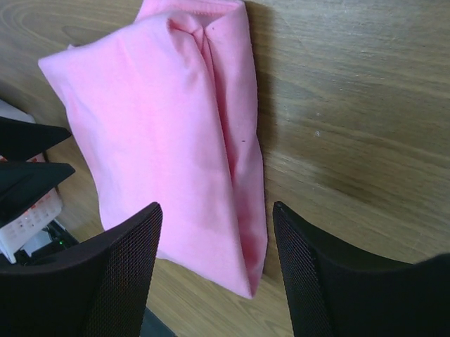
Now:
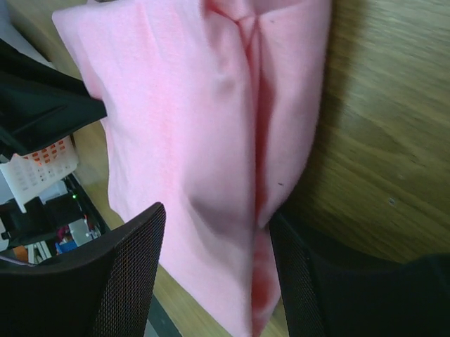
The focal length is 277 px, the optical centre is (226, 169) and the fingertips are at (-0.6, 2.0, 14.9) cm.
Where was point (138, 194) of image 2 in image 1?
[133, 195]
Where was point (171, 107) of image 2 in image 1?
[153, 111]
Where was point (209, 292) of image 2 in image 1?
[209, 256]
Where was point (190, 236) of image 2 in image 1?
[183, 211]
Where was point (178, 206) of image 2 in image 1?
[169, 189]
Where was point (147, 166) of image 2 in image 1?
[140, 169]
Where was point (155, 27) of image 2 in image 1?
[132, 52]
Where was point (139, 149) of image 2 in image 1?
[128, 155]
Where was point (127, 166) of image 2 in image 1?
[119, 176]
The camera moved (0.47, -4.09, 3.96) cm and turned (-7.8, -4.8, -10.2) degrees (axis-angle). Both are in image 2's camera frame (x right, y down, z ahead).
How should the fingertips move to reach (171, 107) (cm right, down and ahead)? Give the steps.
Match in image 1: (153, 111)
Lens distortion: small
With the camera's turn undone = (153, 111) rotated by (7.8, 4.8, 10.2) degrees = (190, 61)
Parallax in y = 61 - 107 = -46 px
Pixels from centre = 61 - 169 = -108 px
Depth = (focal length × move down - pixels from centre × move ahead) / parallax = (277 × (-4.09) - (-108) × 3.96) / (-46) = (-1132.93 - (-427.68)) / (-46) = -705.25 / (-46) = 15.3 cm
Right of the camera = (x - centre x) × depth / focal length = (171 - 226) × 15.3 / 277 = -3.0 cm
Down from the camera = (y - centre y) × depth / focal length = (107 - 169) × 15.3 / 277 = -3.4 cm
Offset = (right, down, depth) - fingertips = (-3.0, -3.4, 15.3) - (-0.6, 2.0, 14.9) = (-2.4, -5.4, 0.4) cm
Between the fingers? no
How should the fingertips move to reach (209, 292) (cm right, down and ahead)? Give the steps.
Match in image 1: (209, 256)
Lens distortion: small
With the camera's turn undone = (209, 256) rotated by (7.8, 4.8, 10.2) degrees = (221, 214)
Parallax in y = 214 - 292 = -78 px
Pixels from centre = 214 - 169 = 45 px
Depth = (focal length × move down - pixels from centre × move ahead) / parallax = (277 × (-4.09) - 45 × 3.96) / (-78) = (-1132.93 - 178.2) / (-78) = -1311.13 / (-78) = 16.8 cm
Right of the camera = (x - centre x) × depth / focal length = (209 - 226) × 16.8 / 277 = -1.0 cm
Down from the camera = (y - centre y) × depth / focal length = (292 - 169) × 16.8 / 277 = 7.5 cm
Offset = (right, down, depth) - fingertips = (-1.0, 7.5, 16.8) - (-0.6, 2.0, 14.9) = (-0.4, 5.5, 1.9) cm
Between the fingers? no
